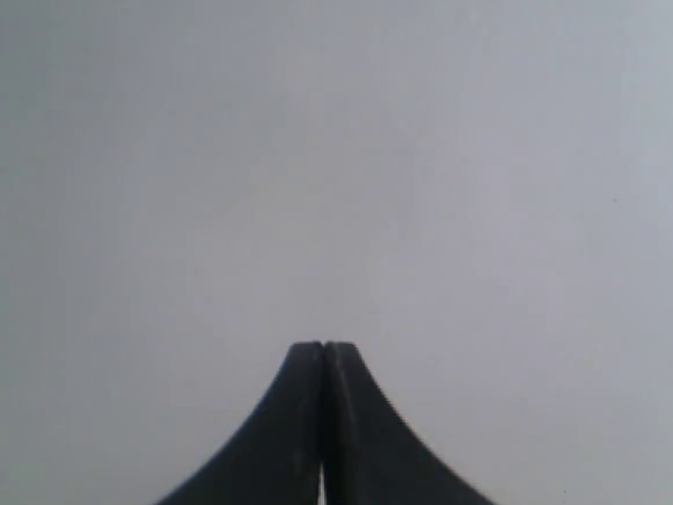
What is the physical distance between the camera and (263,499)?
2.58 inches

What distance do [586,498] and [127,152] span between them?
1.973 ft

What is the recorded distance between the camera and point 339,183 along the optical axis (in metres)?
0.580

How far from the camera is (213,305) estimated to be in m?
0.574

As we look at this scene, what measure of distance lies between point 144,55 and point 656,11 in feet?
1.735

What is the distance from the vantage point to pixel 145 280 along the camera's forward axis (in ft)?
1.851

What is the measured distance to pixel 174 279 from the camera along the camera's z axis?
567 millimetres

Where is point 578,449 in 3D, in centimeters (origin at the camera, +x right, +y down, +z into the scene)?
(25.9, 21.1, 63.1)

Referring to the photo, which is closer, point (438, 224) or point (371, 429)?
point (371, 429)

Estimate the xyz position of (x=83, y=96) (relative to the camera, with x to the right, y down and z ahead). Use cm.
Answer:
(-24.4, -15.1, 54.4)

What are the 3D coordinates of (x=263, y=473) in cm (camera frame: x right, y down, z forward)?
(-0.9, 2.7, 7.2)

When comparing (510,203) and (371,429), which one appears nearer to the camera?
(371,429)

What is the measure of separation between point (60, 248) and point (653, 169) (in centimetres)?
61.4

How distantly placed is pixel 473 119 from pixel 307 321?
26.9cm

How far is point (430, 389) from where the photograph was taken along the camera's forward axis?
23.92 inches

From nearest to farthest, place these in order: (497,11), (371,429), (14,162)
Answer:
(371,429), (14,162), (497,11)

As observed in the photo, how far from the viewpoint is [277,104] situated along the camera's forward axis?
1.859ft

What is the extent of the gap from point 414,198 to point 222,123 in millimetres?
209

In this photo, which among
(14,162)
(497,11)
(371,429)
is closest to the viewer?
(371,429)

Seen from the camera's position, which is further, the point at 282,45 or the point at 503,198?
the point at 503,198

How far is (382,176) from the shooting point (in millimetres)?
584

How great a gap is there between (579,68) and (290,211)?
0.336m

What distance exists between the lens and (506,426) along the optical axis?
0.620m
